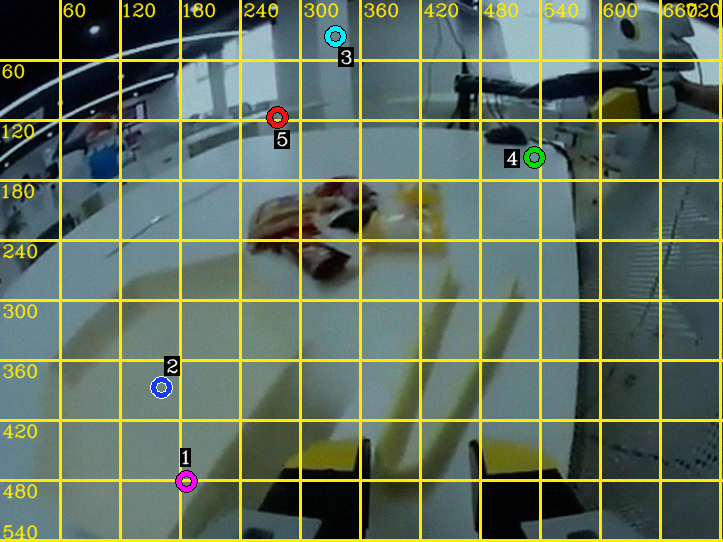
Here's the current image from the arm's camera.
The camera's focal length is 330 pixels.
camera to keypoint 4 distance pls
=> 19.7 in.
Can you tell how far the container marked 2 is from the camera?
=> 6.3 in.
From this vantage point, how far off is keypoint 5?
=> 111.7 in.
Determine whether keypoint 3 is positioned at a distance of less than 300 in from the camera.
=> Yes.
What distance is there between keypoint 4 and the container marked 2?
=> 24.1 in.
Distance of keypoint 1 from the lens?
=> 4.4 in.
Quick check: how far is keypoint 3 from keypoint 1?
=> 181.5 in.
